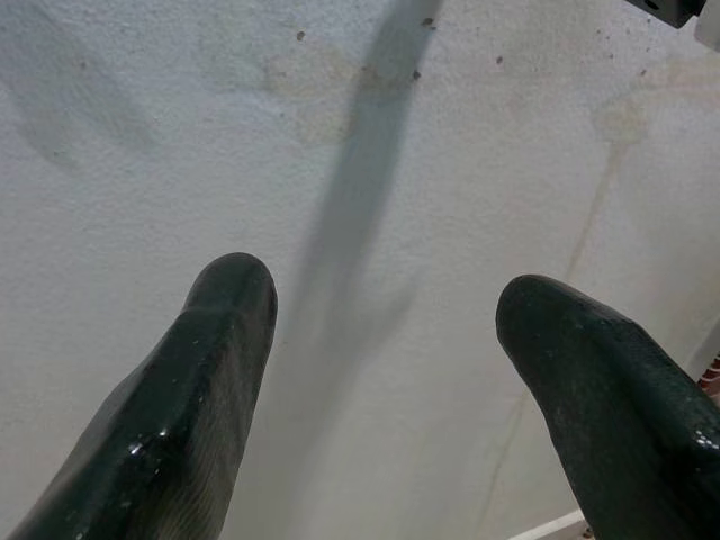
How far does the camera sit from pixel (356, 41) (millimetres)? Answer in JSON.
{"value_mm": 230}
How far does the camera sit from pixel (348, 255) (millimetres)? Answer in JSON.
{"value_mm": 305}
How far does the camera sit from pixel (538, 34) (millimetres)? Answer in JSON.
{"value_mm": 262}
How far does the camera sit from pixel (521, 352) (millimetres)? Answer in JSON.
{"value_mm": 97}
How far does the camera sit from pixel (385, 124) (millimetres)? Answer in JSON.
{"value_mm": 261}
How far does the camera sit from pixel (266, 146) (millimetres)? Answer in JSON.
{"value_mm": 244}
